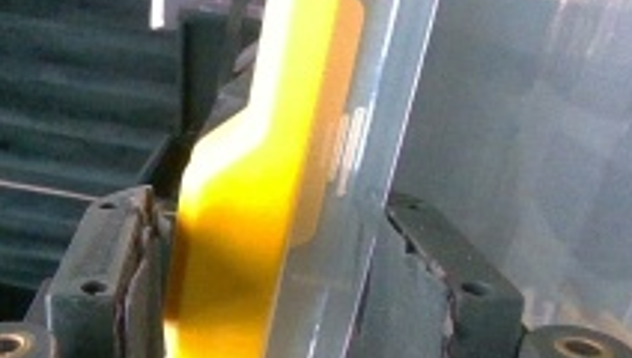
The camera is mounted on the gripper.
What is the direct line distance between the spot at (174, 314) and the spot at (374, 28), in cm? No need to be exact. Around 5 centimeters.
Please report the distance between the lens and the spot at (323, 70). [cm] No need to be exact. That's 8 centimeters.
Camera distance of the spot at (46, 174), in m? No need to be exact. The depth is 2.03 meters.
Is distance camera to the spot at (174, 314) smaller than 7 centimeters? no
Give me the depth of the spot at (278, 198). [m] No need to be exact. Roughly 0.09 meters.
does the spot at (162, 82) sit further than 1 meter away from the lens yes
